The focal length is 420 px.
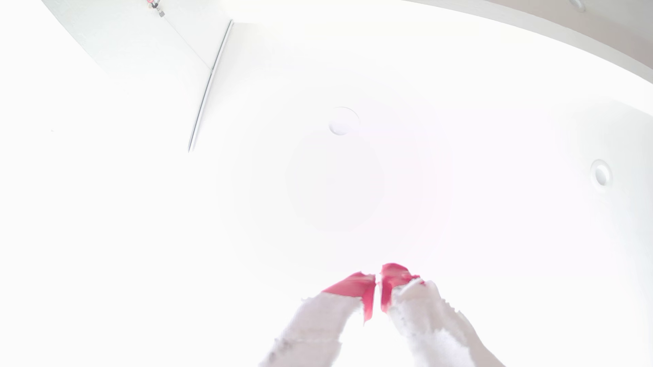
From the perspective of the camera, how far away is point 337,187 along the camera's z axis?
0.621 feet

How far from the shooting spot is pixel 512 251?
0.609 feet

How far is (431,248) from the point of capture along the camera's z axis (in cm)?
18.6

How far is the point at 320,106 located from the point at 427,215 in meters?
0.070

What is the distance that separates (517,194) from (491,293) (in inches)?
1.94

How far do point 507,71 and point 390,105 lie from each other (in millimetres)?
68

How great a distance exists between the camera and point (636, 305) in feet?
0.594

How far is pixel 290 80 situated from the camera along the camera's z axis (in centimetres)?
19.5

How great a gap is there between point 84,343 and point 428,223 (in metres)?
0.208

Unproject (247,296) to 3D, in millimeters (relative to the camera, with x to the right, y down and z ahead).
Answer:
(-44, 48, 185)

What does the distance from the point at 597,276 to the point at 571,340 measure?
0.123ft

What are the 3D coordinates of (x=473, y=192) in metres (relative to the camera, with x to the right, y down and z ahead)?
(0.061, 0.000, 0.189)

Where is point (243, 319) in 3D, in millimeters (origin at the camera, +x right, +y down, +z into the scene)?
(-46, 60, 184)

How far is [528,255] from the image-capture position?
18.5 centimetres

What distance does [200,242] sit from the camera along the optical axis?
186mm

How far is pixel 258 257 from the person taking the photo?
186mm

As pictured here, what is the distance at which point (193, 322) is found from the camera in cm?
18.4

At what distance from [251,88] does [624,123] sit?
0.698 ft
